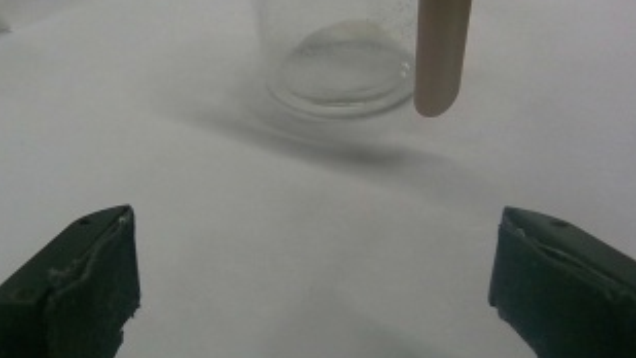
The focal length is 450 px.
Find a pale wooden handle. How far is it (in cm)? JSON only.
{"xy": [445, 27], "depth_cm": 13.9}
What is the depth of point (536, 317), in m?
0.080
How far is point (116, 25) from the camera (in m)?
0.294
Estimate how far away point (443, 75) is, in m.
0.151
